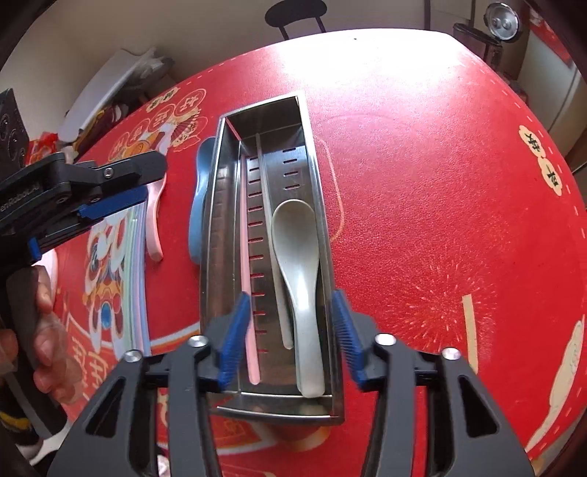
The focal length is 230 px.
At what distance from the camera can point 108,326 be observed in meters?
0.226

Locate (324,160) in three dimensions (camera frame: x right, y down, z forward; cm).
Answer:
(3.5, -8.1, 21.0)

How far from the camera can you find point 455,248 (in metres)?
0.152

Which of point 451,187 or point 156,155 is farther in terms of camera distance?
point 451,187

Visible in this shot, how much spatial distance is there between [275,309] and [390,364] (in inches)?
4.84

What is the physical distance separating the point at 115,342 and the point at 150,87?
1.050m

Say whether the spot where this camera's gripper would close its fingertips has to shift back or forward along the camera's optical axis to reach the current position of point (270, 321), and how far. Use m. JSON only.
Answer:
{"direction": "forward", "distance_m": 0.045}

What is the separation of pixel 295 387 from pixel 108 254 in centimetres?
31.9

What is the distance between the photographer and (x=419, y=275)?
0.155m

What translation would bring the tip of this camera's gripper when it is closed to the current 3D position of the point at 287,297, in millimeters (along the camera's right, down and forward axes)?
(-2, 5, 46)

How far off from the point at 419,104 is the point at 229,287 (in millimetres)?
296

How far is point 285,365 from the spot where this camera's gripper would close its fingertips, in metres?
0.066

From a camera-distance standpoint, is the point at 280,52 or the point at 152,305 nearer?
the point at 152,305

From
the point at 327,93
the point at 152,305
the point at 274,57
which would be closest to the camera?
the point at 152,305

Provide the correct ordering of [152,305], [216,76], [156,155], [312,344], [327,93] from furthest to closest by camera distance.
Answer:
[216,76], [327,93], [152,305], [312,344], [156,155]

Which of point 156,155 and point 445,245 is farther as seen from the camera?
point 445,245

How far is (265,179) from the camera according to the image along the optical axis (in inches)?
8.62

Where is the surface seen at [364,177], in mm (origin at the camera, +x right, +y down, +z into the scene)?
(69, -61, 194)

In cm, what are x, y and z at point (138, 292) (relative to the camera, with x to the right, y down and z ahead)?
(-17.4, 5.7, 21.8)

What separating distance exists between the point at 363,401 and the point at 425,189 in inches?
7.33

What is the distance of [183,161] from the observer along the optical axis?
272 millimetres

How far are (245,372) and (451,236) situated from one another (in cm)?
20.7

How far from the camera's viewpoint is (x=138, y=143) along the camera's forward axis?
1.128ft

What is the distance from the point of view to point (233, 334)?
0.085 m

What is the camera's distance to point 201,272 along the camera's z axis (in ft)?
0.526

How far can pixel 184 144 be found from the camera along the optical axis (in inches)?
11.27

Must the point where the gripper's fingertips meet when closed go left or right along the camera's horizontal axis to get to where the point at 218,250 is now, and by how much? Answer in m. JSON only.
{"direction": "left", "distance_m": 0.058}
